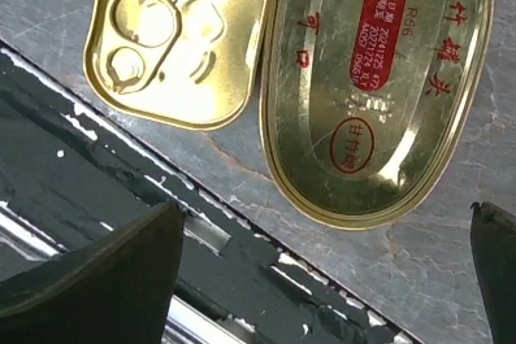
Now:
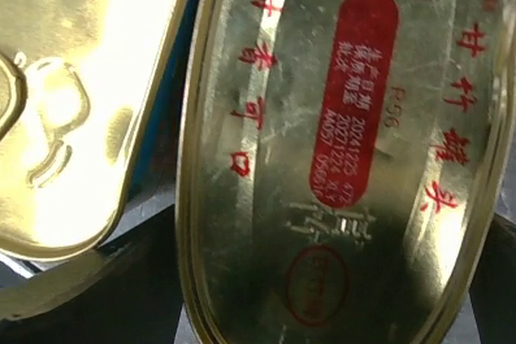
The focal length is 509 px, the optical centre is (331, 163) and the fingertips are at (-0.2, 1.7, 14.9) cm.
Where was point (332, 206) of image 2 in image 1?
[364, 90]
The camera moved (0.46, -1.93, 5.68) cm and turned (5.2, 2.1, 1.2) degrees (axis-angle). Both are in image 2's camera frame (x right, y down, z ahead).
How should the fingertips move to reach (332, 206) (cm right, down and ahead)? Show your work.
In image 1: (364, 90)
Lens distortion: small
With the camera's turn undone = (364, 90) rotated by (-5.2, -2.1, -1.2) degrees = (344, 136)
Parallax in y = 136 - 206 = -70 px
Pixels from centre = 136 - 163 = -27 px
Depth = (focal length × move down - pixels from centre × move ahead) / parallax = (509 × (-1.93) - (-27) × 5.68) / (-70) = (-982.37 - (-153.36)) / (-70) = -829.01 / (-70) = 11.8 cm
Right of the camera = (x - centre x) × depth / focal length = (332 - 331) × 11.8 / 509 = 0.0 cm
Down from the camera = (y - centre y) × depth / focal length = (206 - 163) × 11.8 / 509 = 1.0 cm
Offset = (right, down, depth) - fingertips = (0.0, 1.0, 11.8) - (-0.2, 1.7, 14.9) = (0.2, -0.7, -3.1) cm
Between the fingers? no
